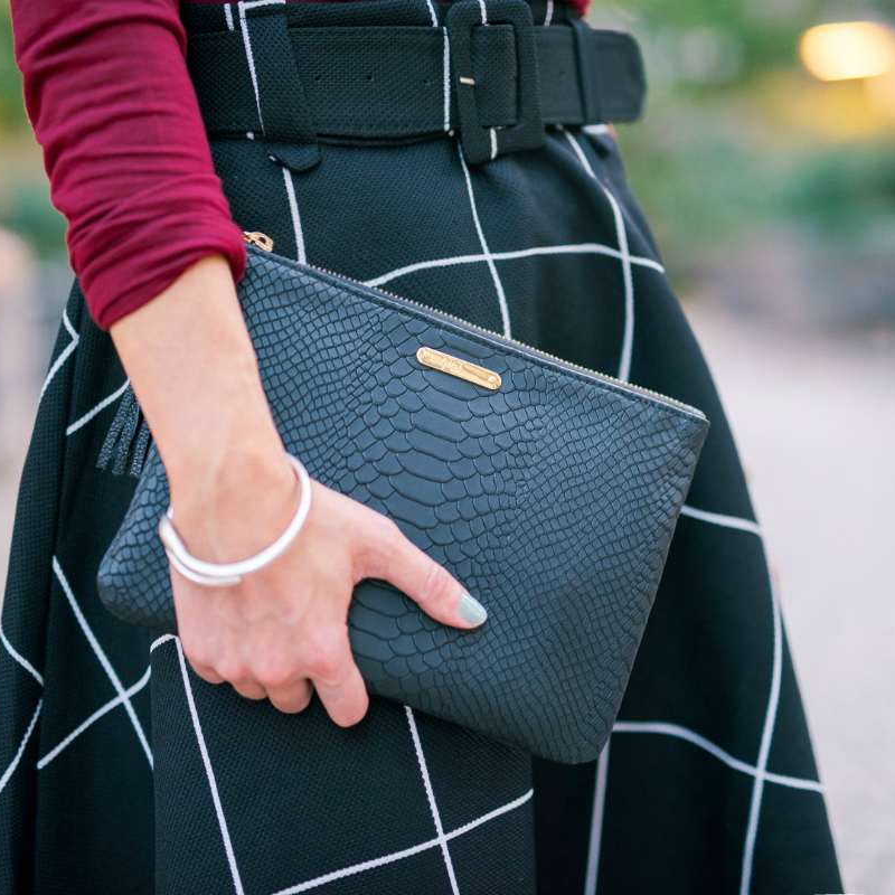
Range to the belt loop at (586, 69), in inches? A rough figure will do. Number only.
31

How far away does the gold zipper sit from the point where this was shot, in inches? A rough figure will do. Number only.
26

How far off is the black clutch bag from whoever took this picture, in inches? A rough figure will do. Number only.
25

